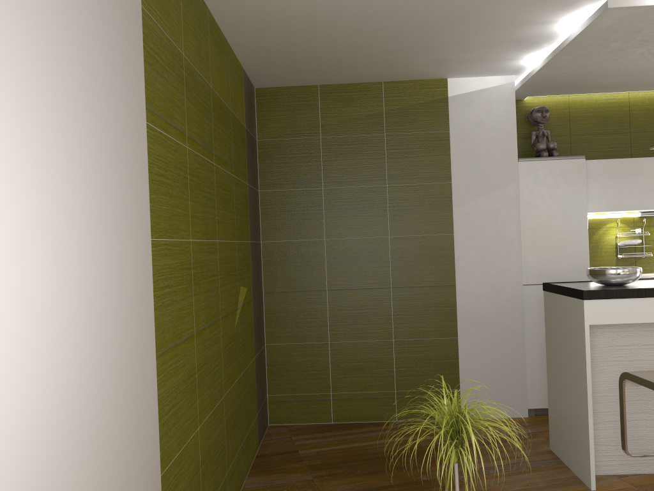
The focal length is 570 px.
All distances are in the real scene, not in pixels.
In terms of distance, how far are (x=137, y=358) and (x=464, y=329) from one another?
3251mm

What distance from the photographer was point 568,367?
3484mm

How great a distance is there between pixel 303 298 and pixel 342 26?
214 cm

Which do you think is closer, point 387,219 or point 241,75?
point 241,75

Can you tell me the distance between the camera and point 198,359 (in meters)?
2.56

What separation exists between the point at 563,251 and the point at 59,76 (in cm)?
409

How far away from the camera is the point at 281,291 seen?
4.62 m

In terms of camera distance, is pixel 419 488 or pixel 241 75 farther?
pixel 241 75

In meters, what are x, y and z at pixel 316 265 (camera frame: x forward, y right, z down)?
(4.61, -0.09, 0.16)

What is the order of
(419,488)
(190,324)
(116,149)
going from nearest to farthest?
(116,149) < (190,324) < (419,488)

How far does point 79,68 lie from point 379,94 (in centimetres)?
335

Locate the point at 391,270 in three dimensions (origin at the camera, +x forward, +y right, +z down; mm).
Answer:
(4587, 525, 204)

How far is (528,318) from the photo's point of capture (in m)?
4.56

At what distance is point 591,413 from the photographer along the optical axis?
10.5 feet

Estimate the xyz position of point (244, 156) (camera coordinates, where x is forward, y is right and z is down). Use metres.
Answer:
(4.01, -0.58, -0.63)

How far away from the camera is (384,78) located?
4510mm

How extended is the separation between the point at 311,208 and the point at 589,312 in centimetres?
224

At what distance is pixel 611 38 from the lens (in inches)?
139

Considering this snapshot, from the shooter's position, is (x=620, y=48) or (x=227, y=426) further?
(x=620, y=48)

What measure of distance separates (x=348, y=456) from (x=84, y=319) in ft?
9.26

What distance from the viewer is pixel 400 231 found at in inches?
181

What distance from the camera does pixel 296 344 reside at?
4614 millimetres

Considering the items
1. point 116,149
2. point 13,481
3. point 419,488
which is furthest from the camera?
point 419,488
